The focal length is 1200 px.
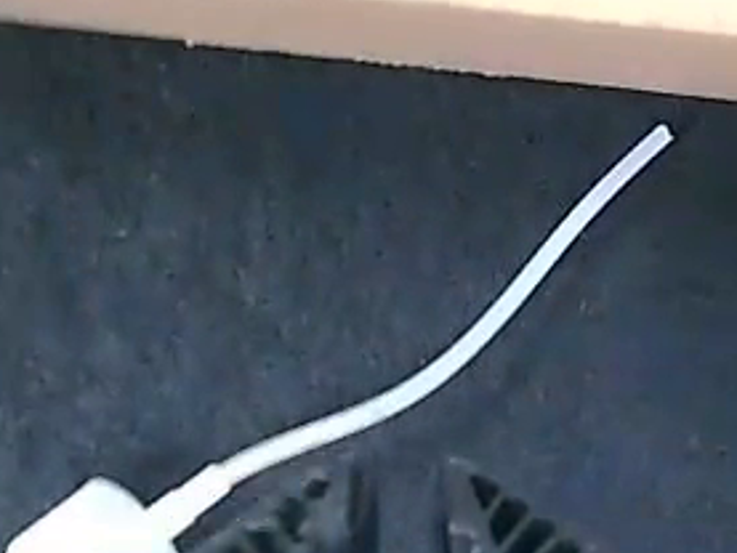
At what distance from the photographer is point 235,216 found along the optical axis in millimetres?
199

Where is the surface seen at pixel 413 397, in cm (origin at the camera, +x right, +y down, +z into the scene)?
(0.7, 2.0, 19.8)

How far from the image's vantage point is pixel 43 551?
19.2 cm

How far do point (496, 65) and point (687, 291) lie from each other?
49 mm

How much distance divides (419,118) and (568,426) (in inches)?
2.22

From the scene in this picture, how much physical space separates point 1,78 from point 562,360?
0.101 meters

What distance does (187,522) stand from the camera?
0.198 metres

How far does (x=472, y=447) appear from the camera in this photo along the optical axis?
199 millimetres

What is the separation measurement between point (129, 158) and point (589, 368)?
0.270ft

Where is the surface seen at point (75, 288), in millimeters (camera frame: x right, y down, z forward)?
(-47, 2, 201)

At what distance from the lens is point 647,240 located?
0.196 meters

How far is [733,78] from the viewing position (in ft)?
0.575

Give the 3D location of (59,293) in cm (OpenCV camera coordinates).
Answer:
(-5.0, 0.3, 20.2)

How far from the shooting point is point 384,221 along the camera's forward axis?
0.648 feet

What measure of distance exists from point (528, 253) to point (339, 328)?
33 mm

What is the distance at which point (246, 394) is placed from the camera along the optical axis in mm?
200

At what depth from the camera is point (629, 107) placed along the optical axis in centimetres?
19.5

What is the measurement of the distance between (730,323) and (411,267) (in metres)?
0.054
